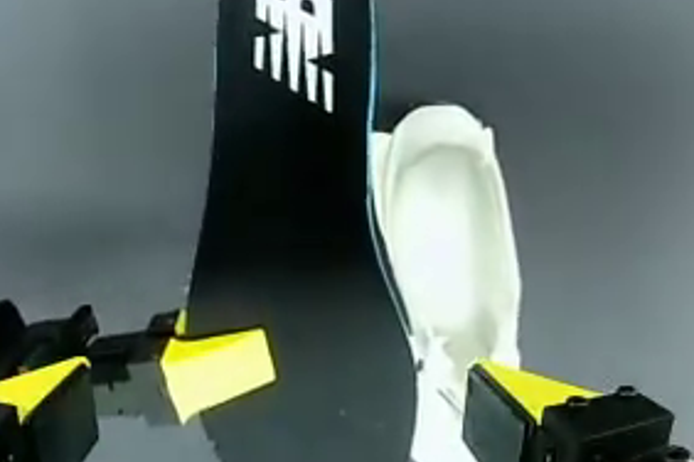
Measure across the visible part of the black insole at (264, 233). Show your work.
Physical size ≈ 6.2 cm
Endpoints: (200, 241), (373, 222)
Apparent size = √((373 − 200)² + (241 − 222)²) = 174 px
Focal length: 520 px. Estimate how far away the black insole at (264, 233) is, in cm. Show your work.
Depth = focal length × physical size / apparent size = 520 × 6.2 / 174 = 18.5 cm
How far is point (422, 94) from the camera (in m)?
0.381
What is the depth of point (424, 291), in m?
0.295
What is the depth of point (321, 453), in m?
0.188
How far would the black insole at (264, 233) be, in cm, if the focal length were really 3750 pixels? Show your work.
Depth = focal length × physical size / apparent size = 3750 × 6.2 / 174 = 133.6 cm
